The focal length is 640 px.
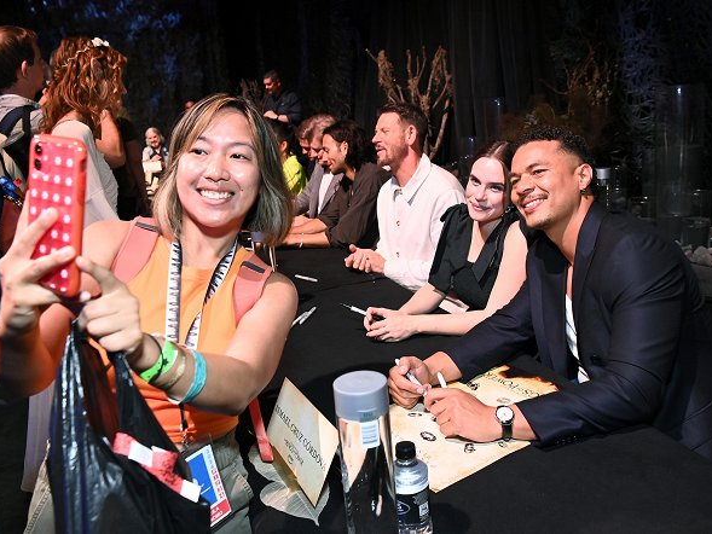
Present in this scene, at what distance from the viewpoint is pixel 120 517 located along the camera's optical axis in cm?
68

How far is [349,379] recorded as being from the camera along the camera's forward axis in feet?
2.76

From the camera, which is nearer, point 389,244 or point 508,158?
point 508,158

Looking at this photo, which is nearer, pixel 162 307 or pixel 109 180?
pixel 162 307

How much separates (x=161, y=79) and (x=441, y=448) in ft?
33.8

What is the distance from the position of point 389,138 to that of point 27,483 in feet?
6.85

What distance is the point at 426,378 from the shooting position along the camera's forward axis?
4.69 feet

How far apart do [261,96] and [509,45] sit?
5.14 m

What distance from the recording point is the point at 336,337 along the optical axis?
6.22 ft

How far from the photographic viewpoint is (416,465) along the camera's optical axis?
913mm

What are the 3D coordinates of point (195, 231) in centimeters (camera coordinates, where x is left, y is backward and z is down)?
(31, -125, -7)

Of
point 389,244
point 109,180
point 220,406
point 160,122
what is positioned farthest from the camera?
point 160,122

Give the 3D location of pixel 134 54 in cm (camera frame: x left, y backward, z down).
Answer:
(350, -1009, -336)

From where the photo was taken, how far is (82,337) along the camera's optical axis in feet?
2.50

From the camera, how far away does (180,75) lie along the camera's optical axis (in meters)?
10.4

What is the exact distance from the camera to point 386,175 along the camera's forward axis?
3607mm

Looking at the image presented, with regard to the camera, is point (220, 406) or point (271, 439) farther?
point (271, 439)

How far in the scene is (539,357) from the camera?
167 cm

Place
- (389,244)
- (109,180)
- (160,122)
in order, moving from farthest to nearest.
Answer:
(160,122)
(389,244)
(109,180)

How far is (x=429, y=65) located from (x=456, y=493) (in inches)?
234

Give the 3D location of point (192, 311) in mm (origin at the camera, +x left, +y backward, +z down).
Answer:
(295, -1150, 80)

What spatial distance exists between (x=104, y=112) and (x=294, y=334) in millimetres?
1328

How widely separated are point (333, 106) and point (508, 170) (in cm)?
656
